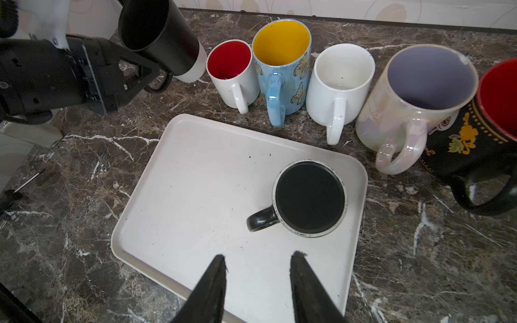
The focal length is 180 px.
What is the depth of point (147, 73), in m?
0.243
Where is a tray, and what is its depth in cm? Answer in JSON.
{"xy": [195, 181], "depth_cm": 33.3}
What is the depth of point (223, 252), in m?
0.285
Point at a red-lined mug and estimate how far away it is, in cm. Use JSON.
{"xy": [234, 84], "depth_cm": 30.2}
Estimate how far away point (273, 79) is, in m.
0.247
